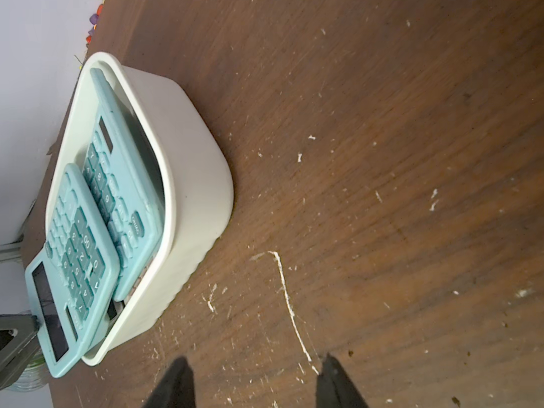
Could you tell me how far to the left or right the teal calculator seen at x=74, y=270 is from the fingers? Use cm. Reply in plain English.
I need to move sideways to line up with the teal calculator seen at x=74, y=270, and the move is 15.4 cm left.

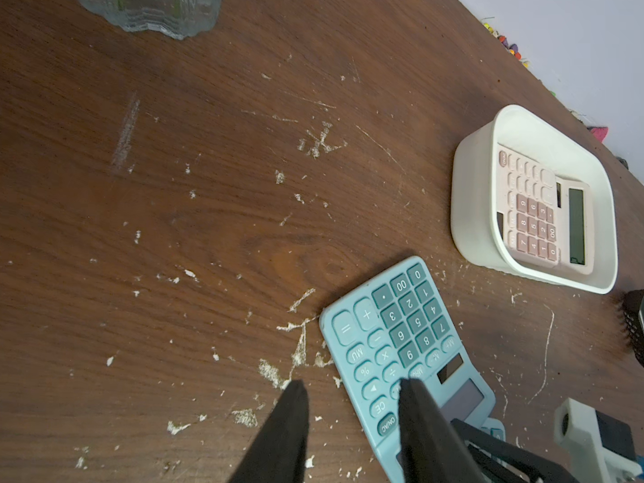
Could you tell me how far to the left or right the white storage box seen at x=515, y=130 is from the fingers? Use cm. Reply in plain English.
I need to move sideways to line up with the white storage box seen at x=515, y=130, and the move is 18.8 cm right.

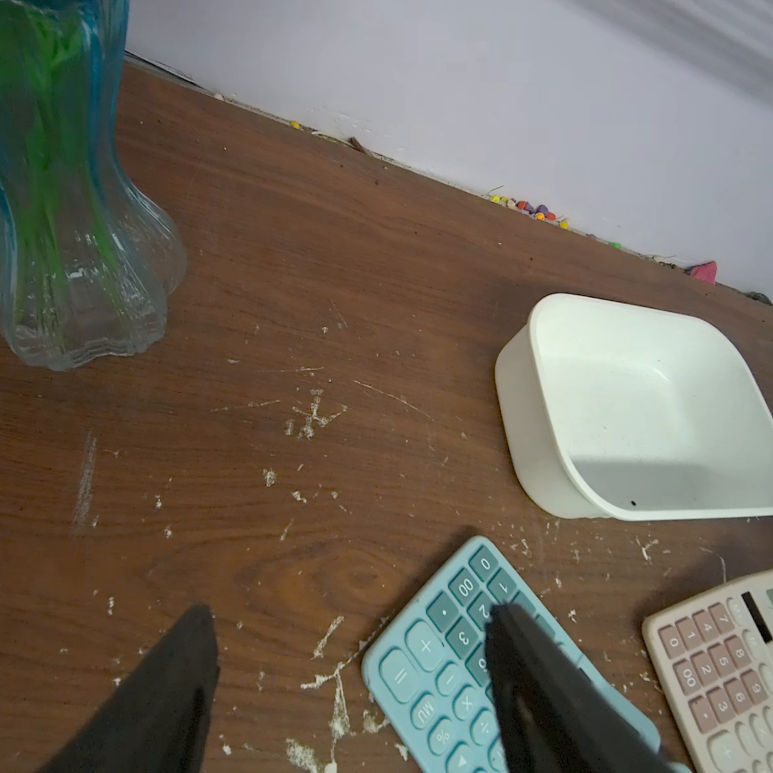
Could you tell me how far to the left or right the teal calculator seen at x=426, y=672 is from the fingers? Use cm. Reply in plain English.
I need to move sideways to line up with the teal calculator seen at x=426, y=672, and the move is 4.5 cm right.

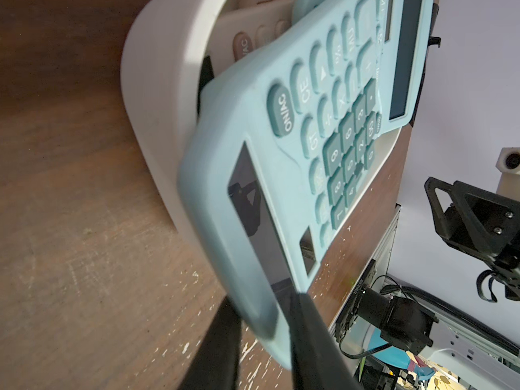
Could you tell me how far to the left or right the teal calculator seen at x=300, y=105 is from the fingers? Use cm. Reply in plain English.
I need to move sideways to line up with the teal calculator seen at x=300, y=105, and the move is 1.4 cm right.

